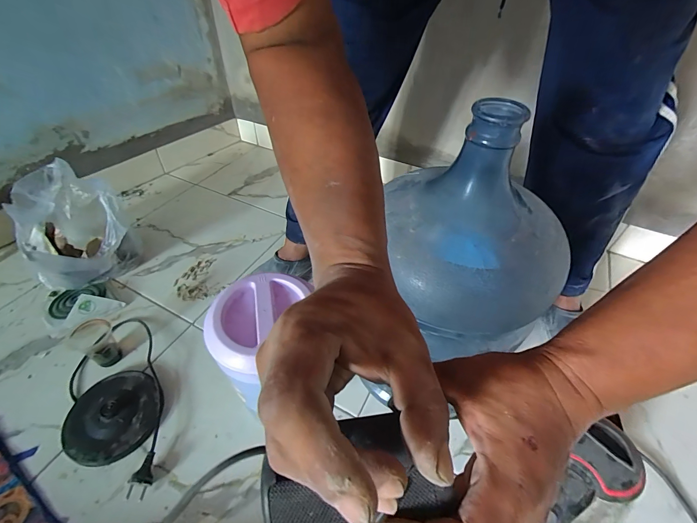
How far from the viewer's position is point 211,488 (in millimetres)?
514

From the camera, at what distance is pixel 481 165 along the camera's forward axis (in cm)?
35.5

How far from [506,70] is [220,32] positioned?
871 mm

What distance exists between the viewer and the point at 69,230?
740 mm

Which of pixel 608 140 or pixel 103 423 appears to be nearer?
pixel 608 140

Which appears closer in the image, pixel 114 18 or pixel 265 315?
pixel 265 315

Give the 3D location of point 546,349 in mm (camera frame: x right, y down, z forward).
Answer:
(123, 55, 211)

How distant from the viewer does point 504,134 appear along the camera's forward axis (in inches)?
12.73

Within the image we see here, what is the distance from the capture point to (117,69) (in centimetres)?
83.5

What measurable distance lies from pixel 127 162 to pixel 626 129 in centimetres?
118.6

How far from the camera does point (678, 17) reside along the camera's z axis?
0.383m

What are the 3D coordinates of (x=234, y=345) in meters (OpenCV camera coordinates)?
(-0.139, 0.102, 0.400)

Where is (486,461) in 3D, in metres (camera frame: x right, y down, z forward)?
(0.072, 0.104, 0.177)

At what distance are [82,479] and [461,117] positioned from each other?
106.3 centimetres

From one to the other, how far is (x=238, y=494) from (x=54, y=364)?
47.5 cm

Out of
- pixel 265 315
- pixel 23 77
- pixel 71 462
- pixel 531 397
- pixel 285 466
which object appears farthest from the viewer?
pixel 23 77

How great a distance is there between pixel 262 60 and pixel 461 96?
0.726m

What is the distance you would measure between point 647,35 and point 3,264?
135.1cm

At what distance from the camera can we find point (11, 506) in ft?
1.613

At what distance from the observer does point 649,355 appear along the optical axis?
185 mm

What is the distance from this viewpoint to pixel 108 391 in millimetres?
597

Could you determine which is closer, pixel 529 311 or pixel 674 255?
pixel 674 255

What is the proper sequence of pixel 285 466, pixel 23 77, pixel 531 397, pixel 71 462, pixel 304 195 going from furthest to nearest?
pixel 23 77
pixel 71 462
pixel 304 195
pixel 531 397
pixel 285 466
